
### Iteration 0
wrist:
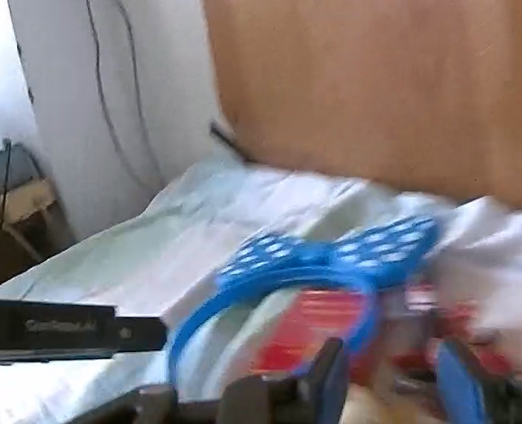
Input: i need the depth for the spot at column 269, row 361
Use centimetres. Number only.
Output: 26
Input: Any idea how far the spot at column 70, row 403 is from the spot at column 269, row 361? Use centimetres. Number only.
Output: 13

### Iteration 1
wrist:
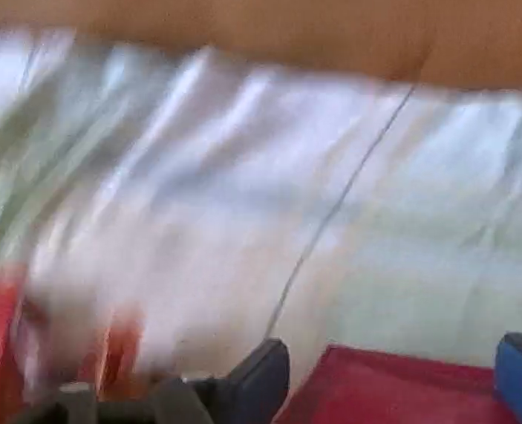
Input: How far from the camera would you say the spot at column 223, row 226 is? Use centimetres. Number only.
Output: 23
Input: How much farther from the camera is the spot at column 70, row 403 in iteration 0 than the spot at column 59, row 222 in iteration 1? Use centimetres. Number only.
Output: 4
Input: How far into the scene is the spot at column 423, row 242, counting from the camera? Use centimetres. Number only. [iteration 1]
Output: 20
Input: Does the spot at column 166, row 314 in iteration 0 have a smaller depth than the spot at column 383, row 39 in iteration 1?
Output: no
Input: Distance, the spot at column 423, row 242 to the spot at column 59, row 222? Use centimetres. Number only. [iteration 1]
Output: 17
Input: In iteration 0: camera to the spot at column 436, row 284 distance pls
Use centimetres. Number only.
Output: 32
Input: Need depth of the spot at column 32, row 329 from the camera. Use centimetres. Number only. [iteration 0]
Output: 20
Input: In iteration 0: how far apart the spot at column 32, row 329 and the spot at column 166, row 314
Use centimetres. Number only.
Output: 17
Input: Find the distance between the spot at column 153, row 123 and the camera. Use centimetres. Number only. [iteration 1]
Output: 30
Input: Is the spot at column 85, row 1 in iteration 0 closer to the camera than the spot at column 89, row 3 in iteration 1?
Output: no
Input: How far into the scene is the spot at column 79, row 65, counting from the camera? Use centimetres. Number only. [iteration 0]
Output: 74
